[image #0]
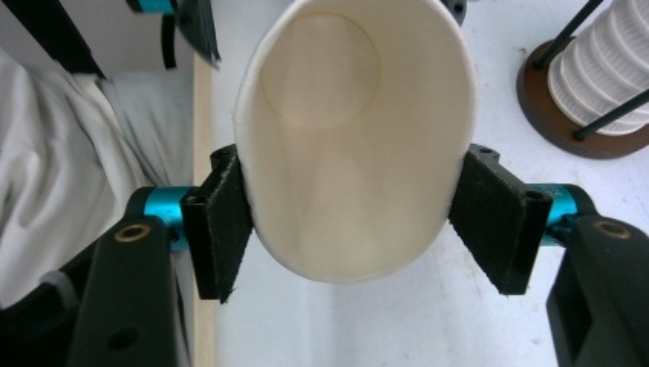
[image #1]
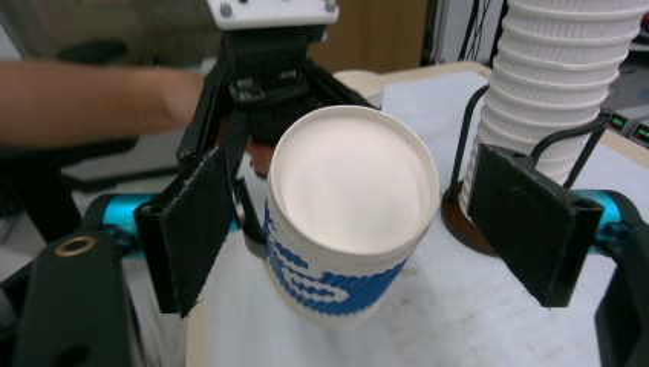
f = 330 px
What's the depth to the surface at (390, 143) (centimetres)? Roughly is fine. 14
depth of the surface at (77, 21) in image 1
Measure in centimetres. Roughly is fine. 222
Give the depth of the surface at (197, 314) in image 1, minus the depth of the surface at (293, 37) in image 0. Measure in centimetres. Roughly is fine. 14
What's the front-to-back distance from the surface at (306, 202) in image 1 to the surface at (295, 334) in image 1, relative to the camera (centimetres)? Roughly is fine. 14
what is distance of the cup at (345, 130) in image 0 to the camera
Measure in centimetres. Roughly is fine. 16
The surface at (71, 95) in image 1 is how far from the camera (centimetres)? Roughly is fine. 31
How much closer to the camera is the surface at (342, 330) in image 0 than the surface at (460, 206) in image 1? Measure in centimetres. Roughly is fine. 13
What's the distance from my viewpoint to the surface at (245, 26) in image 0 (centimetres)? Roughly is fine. 28
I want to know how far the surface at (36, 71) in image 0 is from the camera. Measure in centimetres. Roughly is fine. 30
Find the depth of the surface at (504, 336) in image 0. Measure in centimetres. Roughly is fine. 20
